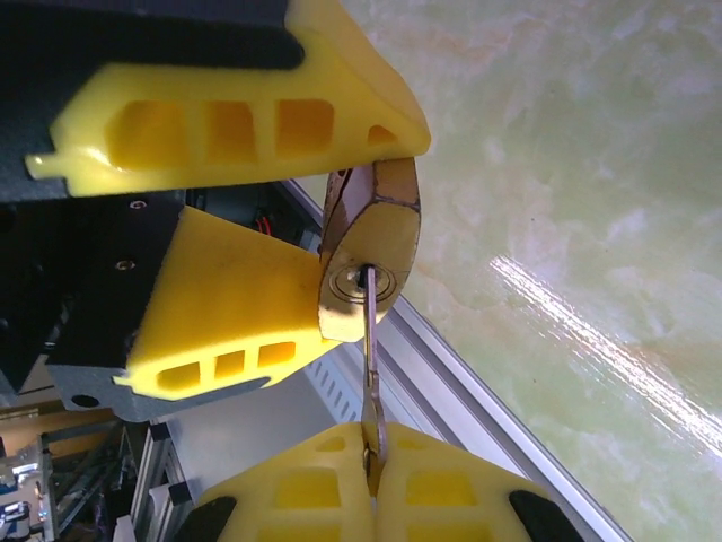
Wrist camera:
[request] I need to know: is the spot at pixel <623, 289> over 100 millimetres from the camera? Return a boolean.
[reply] true
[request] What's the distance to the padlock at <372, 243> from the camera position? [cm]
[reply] approx. 8 centimetres
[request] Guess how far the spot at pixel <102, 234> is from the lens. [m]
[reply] approx. 0.12 metres
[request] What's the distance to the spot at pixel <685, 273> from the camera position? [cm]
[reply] approx. 17 centimetres
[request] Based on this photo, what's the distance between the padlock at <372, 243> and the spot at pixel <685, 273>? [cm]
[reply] approx. 16 centimetres
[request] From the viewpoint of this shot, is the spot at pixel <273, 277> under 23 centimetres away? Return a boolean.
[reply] true
